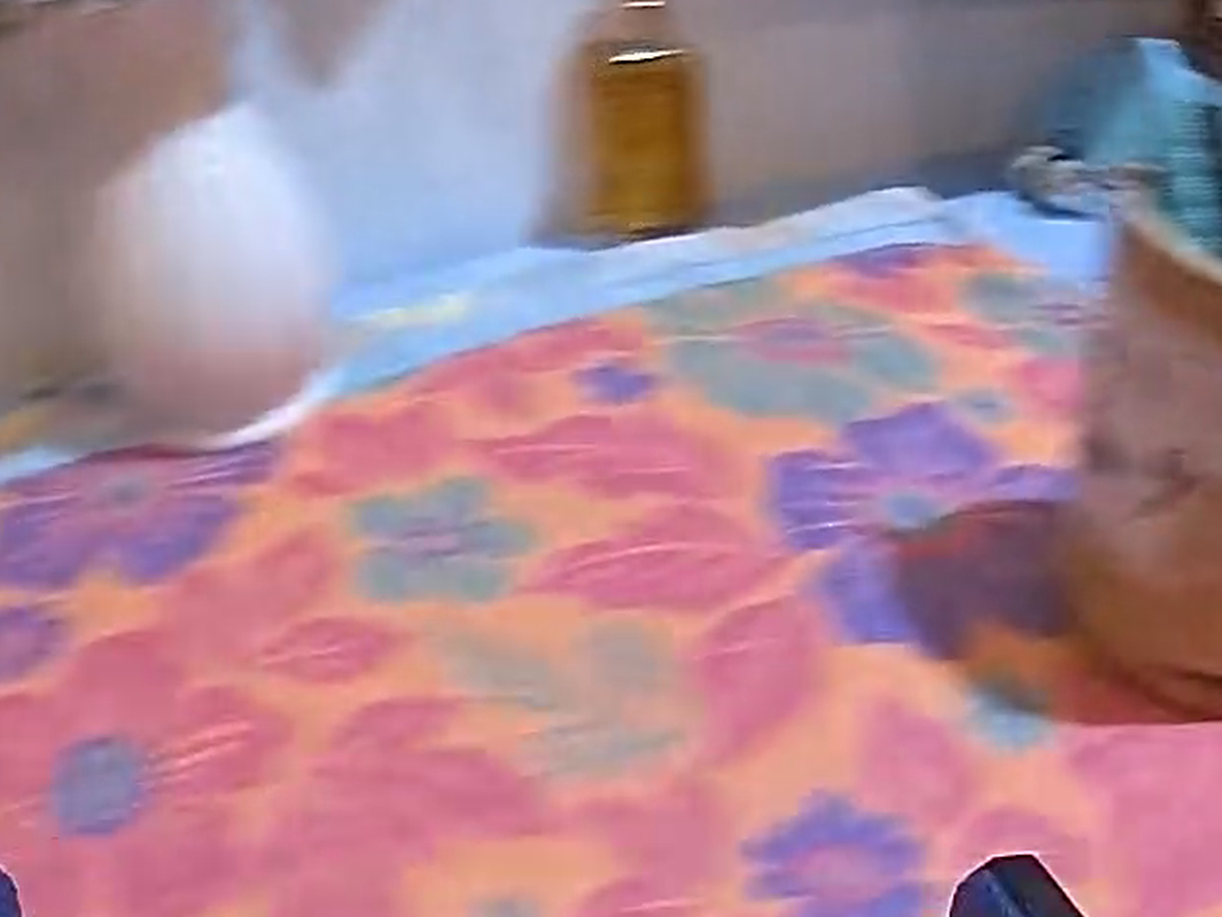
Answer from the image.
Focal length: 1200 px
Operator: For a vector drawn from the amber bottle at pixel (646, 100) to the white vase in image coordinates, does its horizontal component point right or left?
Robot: left
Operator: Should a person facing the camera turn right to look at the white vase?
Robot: yes
